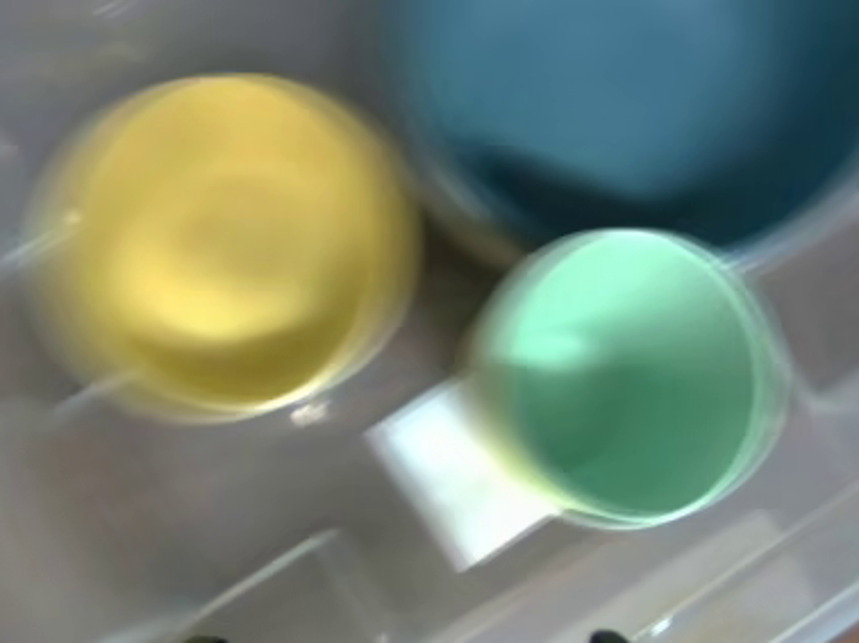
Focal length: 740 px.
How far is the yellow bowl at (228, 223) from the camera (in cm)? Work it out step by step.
True span ≈ 12.4 cm
Opposite edges: (226, 76), (226, 416)
Apparent span = 416 − 76 = 340 px
Distance from the camera = focal length × true span / apparent span = 740 × 12.4 / 340 = 27.0 cm
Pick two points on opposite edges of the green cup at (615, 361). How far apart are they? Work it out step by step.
True span ≈ 8.4 cm
Opposite edges: (535, 255), (718, 498)
Apparent span = √((718 − 535)² + (498 − 255)²) = 304 px
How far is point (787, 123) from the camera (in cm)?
26.4
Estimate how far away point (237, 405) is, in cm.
25.8
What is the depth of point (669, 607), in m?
0.310
